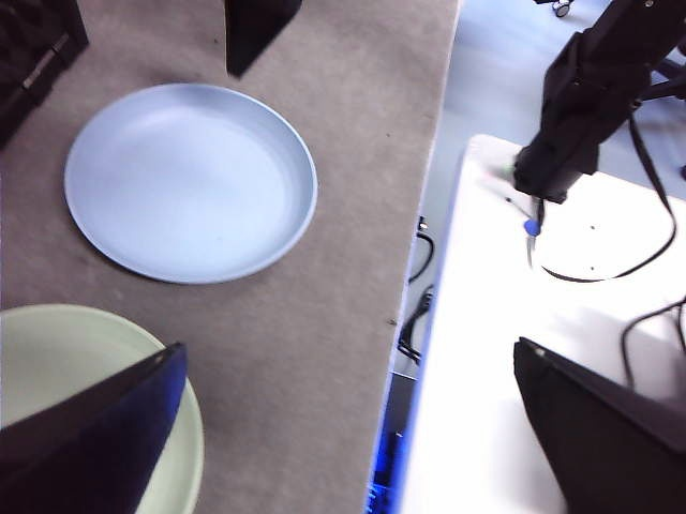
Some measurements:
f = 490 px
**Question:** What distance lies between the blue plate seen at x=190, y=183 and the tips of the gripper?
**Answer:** Roughly 34.0 centimetres.

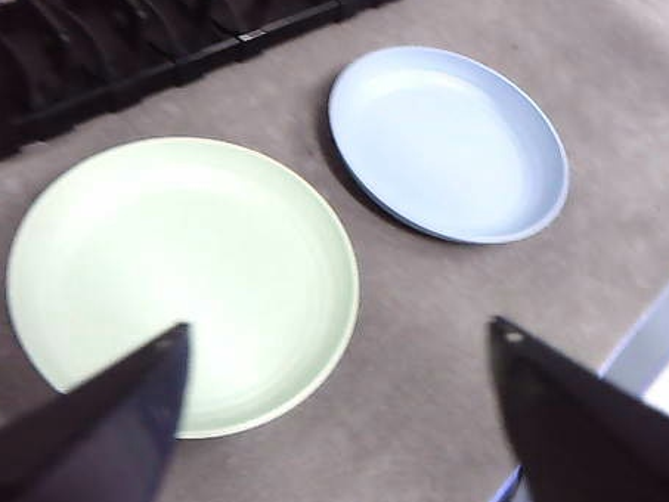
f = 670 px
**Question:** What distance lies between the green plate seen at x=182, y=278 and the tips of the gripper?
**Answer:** Roughly 30.0 centimetres.

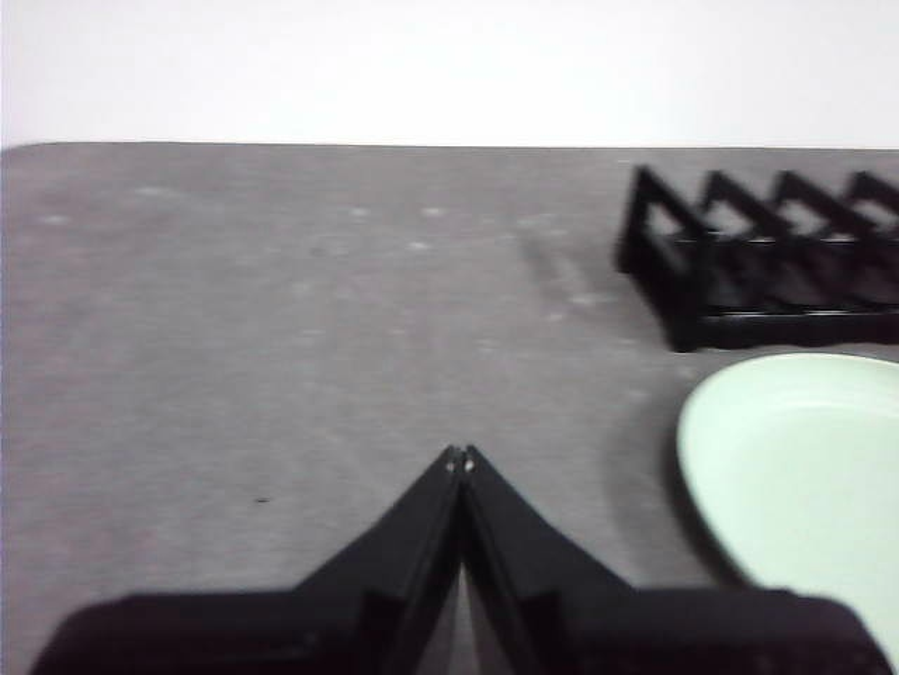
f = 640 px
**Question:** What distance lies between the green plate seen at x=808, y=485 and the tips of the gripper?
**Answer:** Roughly 22.9 centimetres.

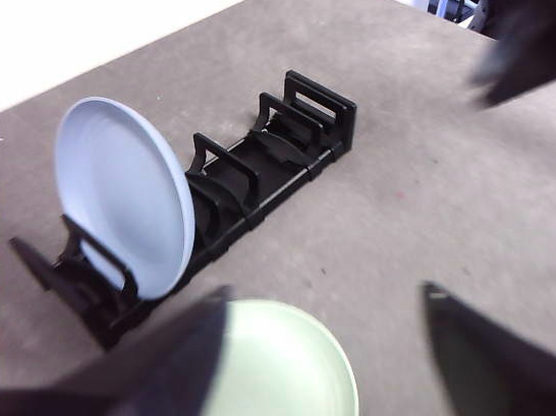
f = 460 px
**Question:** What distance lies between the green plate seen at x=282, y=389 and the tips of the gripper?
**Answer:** Roughly 33.6 centimetres.

